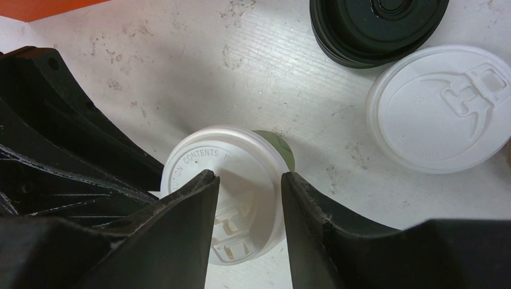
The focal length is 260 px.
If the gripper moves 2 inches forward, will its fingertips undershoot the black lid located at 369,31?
Yes.
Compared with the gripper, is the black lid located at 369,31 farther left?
No.
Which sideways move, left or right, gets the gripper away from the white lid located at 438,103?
left
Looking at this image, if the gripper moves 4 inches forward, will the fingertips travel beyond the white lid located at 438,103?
Yes.
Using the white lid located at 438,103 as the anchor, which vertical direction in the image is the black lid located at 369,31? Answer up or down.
up
